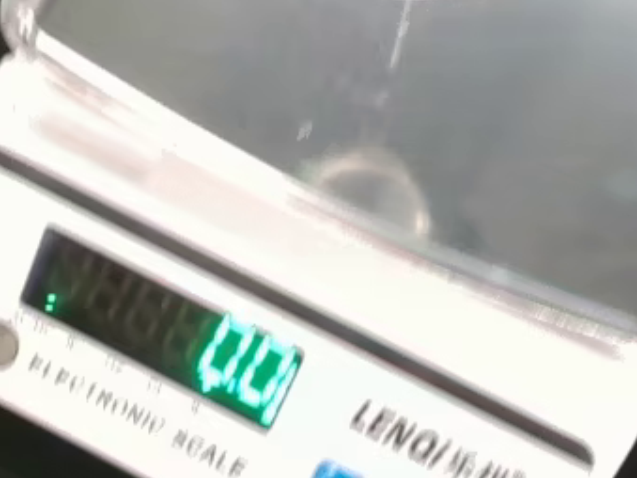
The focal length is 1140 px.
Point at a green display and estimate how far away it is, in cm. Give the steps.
Location: (217, 354)
Opposite edges: (34, 264), (288, 391)
Apparent size = sqrt((288 - 34)^2 + (391 - 264)^2) = 284 px
Real size ≈ 7.6 cm
Depth = focal length * real size / apparent size = 1140 * 7.6 / 284 = 30.5 cm
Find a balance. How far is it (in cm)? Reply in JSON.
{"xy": [342, 223], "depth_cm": 28.0}
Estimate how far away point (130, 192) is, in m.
0.297
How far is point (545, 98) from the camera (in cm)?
28.5
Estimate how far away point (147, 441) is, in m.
0.312
